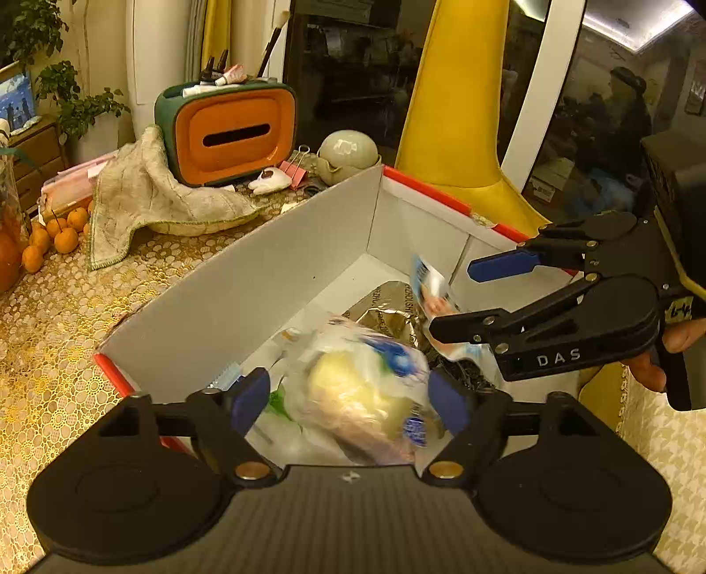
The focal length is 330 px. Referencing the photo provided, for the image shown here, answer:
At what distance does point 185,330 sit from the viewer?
0.579 ft

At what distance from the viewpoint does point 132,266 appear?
311mm

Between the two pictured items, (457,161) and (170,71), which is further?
(170,71)

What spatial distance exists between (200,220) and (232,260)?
20.8 cm

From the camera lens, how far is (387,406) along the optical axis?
0.398 feet

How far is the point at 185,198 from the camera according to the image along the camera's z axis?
0.344 meters

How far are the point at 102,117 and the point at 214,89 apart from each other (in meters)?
1.222

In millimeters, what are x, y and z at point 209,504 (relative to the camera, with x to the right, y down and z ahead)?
(-25, 38, 46)

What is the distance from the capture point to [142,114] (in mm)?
1132

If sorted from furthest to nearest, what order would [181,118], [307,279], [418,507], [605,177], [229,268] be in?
[605,177] > [181,118] > [307,279] > [229,268] > [418,507]

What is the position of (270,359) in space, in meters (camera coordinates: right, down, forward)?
(-0.064, 0.053, 0.258)

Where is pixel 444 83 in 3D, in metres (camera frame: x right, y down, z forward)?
(0.148, -0.331, 0.429)

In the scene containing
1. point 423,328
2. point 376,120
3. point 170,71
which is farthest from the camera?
point 376,120

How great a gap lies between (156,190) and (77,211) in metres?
0.126

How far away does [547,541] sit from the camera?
3.5 cm

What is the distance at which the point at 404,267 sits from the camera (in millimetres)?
346

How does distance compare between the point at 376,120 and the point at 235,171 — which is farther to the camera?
the point at 376,120

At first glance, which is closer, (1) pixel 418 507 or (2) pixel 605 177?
(1) pixel 418 507

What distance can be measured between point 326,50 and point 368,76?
1.425 ft

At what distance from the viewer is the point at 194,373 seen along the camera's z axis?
0.200 meters

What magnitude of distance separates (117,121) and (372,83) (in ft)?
5.767

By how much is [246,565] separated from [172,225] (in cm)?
36.5

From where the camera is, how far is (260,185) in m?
0.427
